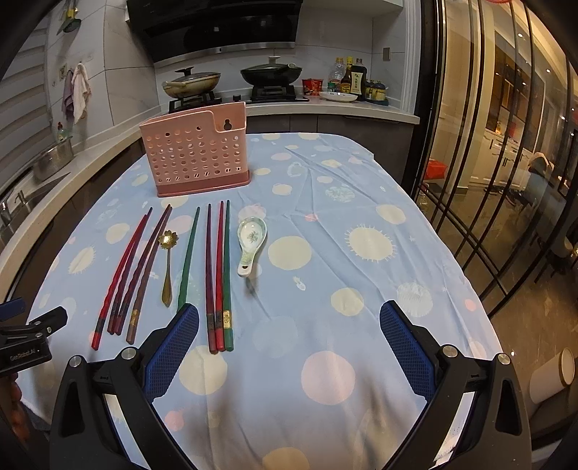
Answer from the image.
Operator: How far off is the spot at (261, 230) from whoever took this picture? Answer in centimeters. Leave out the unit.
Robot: 29.9
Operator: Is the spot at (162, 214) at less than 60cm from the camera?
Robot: yep
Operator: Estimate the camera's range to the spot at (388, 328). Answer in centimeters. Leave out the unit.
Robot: 9.9
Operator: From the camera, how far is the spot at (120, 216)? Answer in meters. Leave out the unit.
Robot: 0.328
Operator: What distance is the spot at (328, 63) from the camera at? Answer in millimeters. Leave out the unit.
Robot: 1108
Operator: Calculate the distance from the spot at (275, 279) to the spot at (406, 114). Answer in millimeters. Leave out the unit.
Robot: 1088
